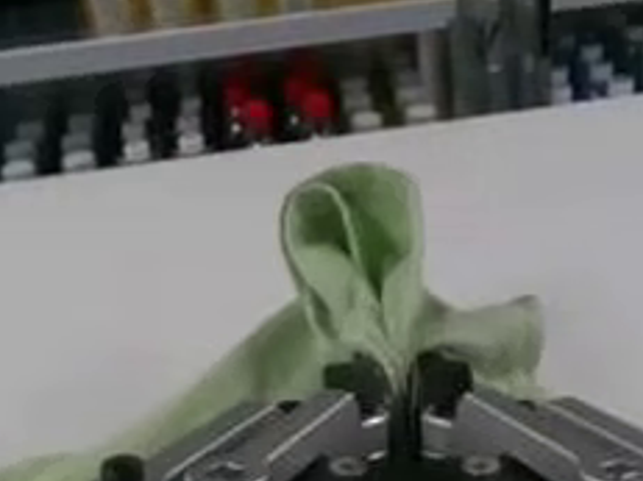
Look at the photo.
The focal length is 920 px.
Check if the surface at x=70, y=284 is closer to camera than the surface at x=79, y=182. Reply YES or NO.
YES

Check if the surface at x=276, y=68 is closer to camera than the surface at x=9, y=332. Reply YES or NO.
NO

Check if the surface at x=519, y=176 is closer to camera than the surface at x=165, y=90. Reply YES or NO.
YES

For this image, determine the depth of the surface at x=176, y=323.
Somewhere near 0.422 meters.

